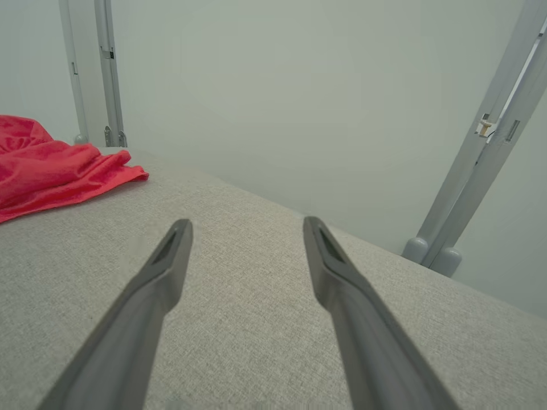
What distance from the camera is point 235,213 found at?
33.6 cm

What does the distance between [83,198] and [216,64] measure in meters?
0.48

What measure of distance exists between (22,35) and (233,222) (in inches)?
29.16

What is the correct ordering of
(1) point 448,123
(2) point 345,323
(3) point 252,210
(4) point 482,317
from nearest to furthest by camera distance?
(2) point 345,323, (4) point 482,317, (3) point 252,210, (1) point 448,123

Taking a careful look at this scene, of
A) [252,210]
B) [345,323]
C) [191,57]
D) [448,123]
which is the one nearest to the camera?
[345,323]

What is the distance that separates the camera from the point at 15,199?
0.26m

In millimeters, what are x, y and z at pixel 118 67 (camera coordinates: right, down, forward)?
(-453, -406, 766)

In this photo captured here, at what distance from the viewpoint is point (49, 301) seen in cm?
18.8

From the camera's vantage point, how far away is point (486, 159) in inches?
20.61

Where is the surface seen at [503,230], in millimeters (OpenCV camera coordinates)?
(421, 48, 558)

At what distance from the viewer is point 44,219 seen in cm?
26.2

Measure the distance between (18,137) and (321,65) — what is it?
0.52 meters

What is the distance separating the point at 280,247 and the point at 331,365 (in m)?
0.12

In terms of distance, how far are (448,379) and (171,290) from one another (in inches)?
8.24

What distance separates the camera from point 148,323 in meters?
0.07

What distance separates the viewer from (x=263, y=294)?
235 mm

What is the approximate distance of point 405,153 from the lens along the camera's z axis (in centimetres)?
56.8

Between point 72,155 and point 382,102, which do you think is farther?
point 382,102

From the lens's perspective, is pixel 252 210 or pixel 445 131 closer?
pixel 252 210

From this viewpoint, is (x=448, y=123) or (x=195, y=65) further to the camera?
(x=195, y=65)

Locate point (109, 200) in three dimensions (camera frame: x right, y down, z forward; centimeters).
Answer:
(-19.4, -0.6, 31.1)

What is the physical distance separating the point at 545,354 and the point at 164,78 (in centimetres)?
83.8

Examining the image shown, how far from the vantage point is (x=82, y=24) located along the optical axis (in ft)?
2.26
